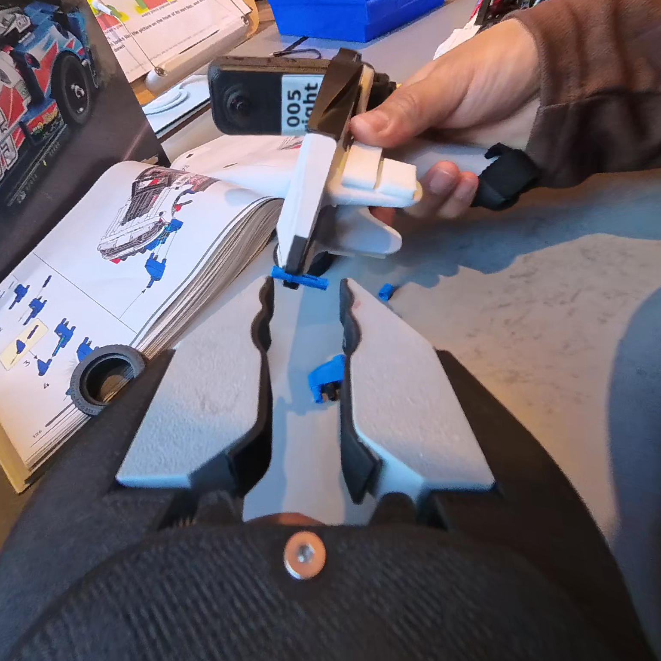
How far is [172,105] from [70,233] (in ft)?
1.188

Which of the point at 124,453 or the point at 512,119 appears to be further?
the point at 512,119

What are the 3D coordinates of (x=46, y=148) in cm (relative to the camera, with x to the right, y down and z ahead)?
(-26.1, -16.6, 29.2)

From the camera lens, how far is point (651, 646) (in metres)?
0.126

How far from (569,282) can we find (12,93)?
0.440 metres

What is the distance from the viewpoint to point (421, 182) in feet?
0.644

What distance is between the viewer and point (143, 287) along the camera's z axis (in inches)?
9.55

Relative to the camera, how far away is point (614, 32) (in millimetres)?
170

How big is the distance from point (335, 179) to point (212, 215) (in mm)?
141

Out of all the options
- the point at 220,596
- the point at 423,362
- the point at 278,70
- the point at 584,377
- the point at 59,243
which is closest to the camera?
the point at 220,596

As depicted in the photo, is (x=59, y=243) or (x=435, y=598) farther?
(x=59, y=243)

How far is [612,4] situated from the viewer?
16.8cm

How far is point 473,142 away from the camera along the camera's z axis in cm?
20.4

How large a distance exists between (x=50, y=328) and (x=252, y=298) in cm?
22.1

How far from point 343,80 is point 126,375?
21.0 centimetres

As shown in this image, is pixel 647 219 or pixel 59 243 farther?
pixel 59 243

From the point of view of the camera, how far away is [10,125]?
0.874ft

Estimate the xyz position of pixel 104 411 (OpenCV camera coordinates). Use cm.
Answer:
(-5.0, 1.8, 7.4)

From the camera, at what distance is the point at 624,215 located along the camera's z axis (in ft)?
0.771

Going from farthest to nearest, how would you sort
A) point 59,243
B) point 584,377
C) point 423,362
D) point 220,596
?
1. point 59,243
2. point 584,377
3. point 423,362
4. point 220,596

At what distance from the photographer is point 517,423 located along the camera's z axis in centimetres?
7.8

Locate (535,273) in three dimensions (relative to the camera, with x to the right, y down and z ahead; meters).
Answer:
(0.125, -0.036, 0.220)
